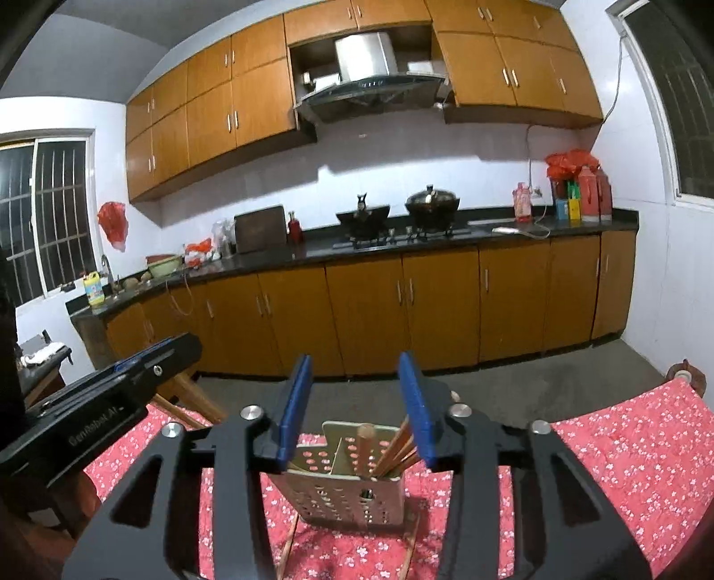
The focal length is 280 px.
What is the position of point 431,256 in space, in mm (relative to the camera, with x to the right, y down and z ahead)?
(350, -157, 1250)

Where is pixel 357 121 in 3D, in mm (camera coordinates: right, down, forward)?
(6, -1132, 1610)

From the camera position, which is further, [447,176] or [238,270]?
[447,176]

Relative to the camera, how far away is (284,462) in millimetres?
67

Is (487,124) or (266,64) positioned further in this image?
(487,124)

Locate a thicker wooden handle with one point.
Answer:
(365, 446)

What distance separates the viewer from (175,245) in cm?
208.3

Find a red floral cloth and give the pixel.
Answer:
[624,455]

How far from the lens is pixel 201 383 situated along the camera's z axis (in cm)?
165.9

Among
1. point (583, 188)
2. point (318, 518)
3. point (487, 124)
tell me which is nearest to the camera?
point (318, 518)

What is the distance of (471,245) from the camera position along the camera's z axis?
1207 millimetres

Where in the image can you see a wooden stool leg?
(196, 397)

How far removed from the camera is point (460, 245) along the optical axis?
47.88 inches

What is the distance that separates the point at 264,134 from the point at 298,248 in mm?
737

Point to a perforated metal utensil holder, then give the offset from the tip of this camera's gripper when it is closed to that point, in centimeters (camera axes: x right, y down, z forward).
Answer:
(352, 490), offset (-0.5, 13.8, 6.3)

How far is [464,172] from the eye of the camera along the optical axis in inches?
63.10

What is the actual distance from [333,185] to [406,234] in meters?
0.681

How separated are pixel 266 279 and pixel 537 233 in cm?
141.1

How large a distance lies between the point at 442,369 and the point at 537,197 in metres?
1.346

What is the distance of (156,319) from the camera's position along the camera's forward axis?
1420 mm

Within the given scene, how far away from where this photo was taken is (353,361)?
4.874 feet
